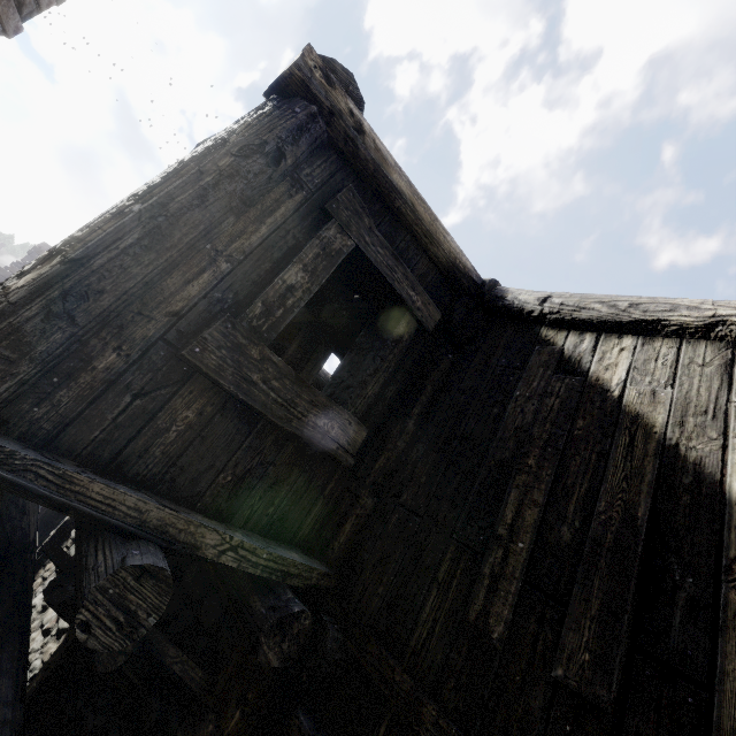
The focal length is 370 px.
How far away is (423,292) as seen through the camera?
302 cm

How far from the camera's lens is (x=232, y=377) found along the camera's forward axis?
6.47 feet

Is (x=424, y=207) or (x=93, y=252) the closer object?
(x=93, y=252)

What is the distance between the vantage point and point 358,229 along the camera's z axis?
98.9 inches

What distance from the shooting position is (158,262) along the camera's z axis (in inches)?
68.4

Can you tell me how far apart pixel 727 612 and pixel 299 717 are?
2073mm

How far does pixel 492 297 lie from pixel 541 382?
1.22m

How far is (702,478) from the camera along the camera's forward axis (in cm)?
175

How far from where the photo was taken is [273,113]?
6.96ft

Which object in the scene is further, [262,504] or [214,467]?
[262,504]

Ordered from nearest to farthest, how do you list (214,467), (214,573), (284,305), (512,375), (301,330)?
(214,467), (284,305), (214,573), (512,375), (301,330)

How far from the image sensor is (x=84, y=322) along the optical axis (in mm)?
1565

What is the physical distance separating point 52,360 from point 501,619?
2345mm

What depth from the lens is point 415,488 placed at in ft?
8.55

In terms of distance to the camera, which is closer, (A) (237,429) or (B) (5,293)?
(B) (5,293)

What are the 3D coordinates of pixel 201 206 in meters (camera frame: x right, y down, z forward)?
(-0.83, -0.81, 1.83)

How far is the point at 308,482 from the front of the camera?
8.07ft

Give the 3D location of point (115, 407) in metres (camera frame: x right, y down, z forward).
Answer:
(-1.16, 0.18, 1.69)

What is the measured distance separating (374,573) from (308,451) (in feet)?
2.86

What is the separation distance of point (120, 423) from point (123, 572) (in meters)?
0.65

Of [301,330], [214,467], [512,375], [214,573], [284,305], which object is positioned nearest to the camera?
[214,467]

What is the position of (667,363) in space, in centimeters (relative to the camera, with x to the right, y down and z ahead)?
(181, -2, 222)

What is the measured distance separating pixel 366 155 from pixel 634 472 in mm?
2514
